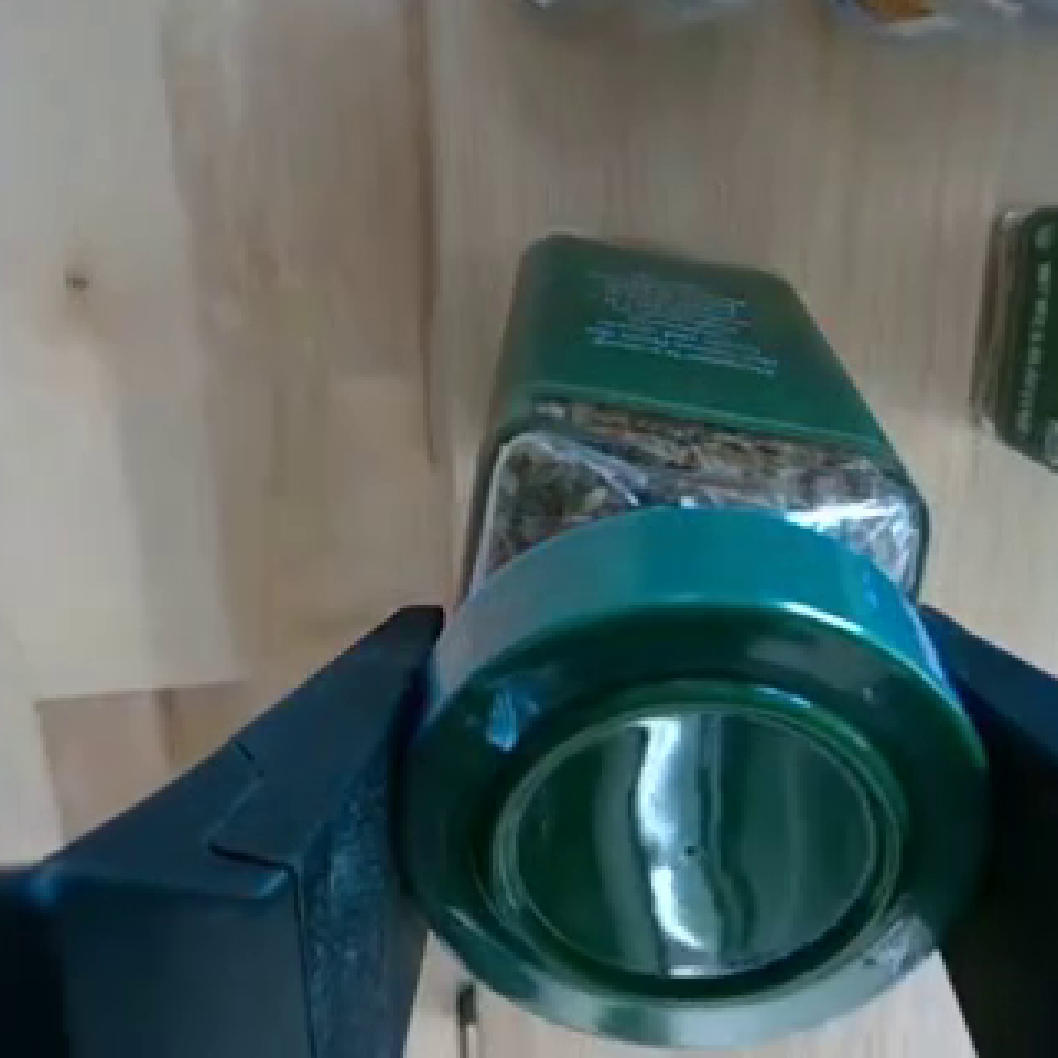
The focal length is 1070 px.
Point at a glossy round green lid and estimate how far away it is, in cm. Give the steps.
Location: (695, 808)
Opposite edges: (408, 776), (983, 776)
Span in pixels = 983 - 408 = 575 px
True span: about 4.1 cm
Depth = focal length * true span / span in pixels = 1070 * 4.1 / 575 = 7.6 cm
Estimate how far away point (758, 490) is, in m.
0.096
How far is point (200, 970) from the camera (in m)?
0.047
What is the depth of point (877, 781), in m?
0.074
